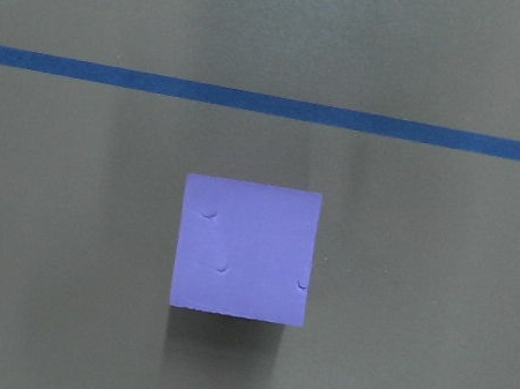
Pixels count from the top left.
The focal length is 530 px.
the purple block breadth (centimetres): 6.0
the purple block distance from lens (centimetres): 23.8
